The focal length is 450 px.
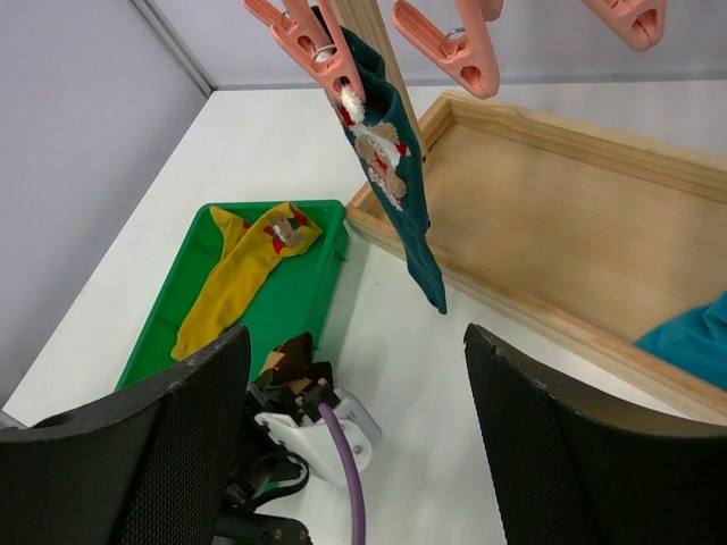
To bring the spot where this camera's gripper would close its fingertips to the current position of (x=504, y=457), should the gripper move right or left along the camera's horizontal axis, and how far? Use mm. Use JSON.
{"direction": "right", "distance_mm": 37}

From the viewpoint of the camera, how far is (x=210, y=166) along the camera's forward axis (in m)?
0.82

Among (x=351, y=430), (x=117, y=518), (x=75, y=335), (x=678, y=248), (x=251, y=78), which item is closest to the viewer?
(x=117, y=518)

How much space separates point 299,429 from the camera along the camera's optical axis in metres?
0.28

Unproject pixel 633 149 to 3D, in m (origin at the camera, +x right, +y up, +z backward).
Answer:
(0.295, 0.134, -0.477)

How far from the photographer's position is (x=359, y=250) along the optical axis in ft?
1.98

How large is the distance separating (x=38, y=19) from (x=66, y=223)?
326mm

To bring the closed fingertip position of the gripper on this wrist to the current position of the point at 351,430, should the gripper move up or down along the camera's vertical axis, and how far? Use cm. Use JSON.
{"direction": "down", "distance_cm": 8.1}

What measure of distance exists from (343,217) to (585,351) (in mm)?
314

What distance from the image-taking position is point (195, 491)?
3.91 inches

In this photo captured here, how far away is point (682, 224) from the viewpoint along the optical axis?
1.515 ft

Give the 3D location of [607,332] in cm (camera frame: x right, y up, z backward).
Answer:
(24.5, -5.9, -43.9)

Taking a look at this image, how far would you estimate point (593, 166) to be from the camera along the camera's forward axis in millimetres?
531

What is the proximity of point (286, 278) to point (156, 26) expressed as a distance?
61.3 cm

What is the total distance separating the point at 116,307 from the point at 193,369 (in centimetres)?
72.1

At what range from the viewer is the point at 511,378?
0.10 m

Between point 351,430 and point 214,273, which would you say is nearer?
point 351,430

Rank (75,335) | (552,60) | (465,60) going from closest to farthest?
(465,60) → (552,60) → (75,335)

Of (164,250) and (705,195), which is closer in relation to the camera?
(705,195)

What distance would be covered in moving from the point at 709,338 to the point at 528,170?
0.27 metres

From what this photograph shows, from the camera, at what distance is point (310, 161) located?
0.73 metres

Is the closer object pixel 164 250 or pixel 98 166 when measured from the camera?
pixel 164 250

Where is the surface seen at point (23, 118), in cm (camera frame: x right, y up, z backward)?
(-54.4, 24.9, -70.7)

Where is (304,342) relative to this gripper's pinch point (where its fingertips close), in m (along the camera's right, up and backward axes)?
(-0.054, -0.047, -0.290)

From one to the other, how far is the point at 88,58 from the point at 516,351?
3.048 ft

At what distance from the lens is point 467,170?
596 millimetres

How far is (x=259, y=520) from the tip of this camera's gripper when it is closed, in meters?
0.16
